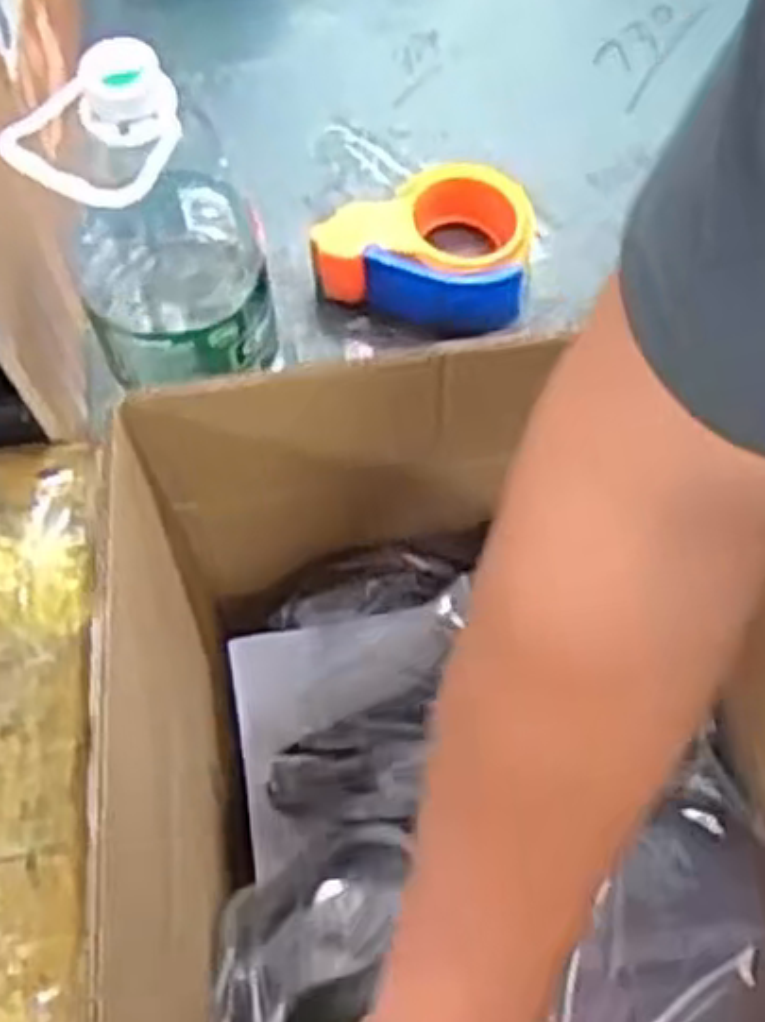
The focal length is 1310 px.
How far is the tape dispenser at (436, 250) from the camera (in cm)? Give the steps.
Opposite edges: (309, 250), (534, 250)
True size ≈ 15.3 cm
Size in the image = 534 - 309 = 225 px
Depth = focal length × true size / size in the image = 1310 × 15.3 / 225 = 89.1 cm
